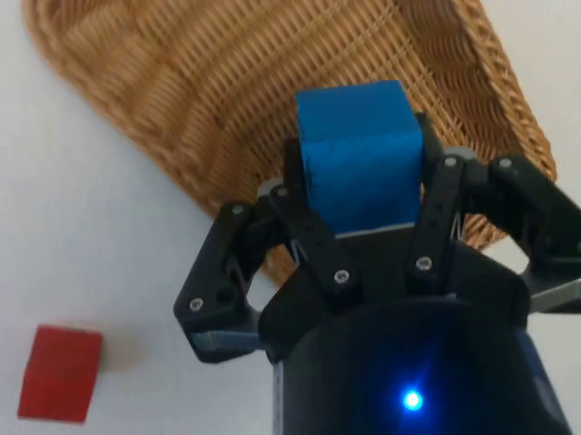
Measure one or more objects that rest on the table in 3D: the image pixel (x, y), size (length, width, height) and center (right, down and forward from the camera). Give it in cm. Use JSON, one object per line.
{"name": "red cube", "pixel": [60, 377], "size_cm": [4.8, 4.7, 5.0], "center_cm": [-17.5, 11.9, 42.7]}

